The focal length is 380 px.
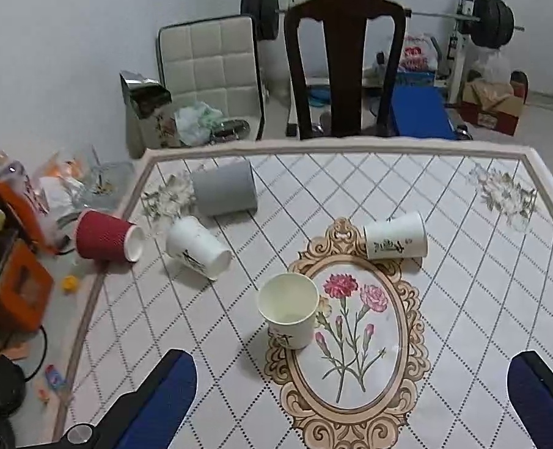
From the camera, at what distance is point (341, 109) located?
136.1 centimetres

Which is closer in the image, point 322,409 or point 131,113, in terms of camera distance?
point 322,409

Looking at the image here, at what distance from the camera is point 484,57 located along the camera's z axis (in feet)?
6.180

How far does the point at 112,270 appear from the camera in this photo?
63.0 cm

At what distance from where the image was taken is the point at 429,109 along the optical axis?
1794 mm

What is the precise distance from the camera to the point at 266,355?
49.0 cm

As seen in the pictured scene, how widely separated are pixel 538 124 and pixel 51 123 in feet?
8.963

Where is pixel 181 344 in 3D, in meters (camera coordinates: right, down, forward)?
(-0.143, 0.169, 0.515)

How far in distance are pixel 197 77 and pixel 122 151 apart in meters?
0.467

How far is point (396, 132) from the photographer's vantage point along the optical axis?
1.669m

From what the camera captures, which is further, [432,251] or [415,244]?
[432,251]

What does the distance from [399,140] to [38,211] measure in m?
0.777

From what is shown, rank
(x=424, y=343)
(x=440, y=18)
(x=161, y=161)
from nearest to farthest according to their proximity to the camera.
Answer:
1. (x=424, y=343)
2. (x=161, y=161)
3. (x=440, y=18)

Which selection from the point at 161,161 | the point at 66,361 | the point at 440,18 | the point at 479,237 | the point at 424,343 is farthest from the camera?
the point at 440,18

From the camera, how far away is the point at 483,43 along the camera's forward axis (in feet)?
5.822

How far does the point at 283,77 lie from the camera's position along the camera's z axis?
2485 millimetres

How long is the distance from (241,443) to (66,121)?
92.2 centimetres

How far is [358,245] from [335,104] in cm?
90.0

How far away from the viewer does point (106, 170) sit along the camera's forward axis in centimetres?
81.9

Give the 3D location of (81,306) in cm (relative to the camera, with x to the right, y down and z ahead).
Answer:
(-34.6, 13.4, 58.3)

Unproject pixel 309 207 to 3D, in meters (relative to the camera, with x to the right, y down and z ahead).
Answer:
(0.059, -0.031, 0.672)

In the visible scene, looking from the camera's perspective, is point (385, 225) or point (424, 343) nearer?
point (424, 343)

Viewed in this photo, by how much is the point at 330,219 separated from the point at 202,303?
0.259 m
